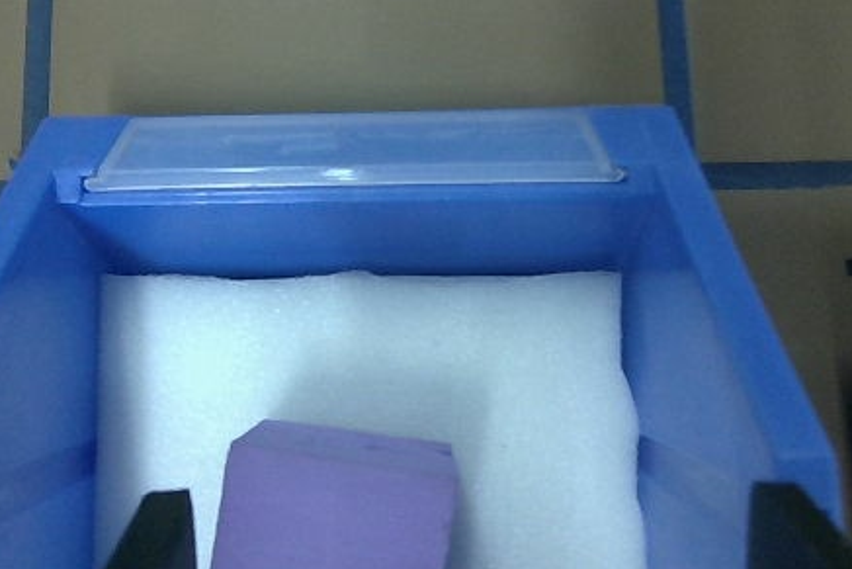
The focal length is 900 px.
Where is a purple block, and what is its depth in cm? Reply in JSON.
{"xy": [331, 534], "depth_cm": 22.4}
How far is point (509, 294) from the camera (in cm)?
29.1
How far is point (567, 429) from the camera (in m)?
0.28
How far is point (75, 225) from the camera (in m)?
0.27
